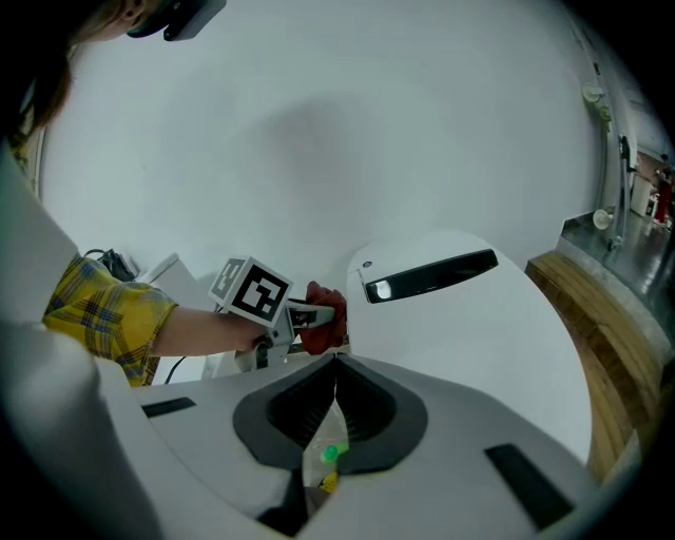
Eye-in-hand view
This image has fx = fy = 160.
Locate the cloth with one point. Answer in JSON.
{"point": [327, 329]}
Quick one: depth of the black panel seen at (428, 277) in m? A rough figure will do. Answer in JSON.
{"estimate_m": 0.27}
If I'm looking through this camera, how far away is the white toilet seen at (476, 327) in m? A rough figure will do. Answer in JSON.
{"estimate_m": 0.20}
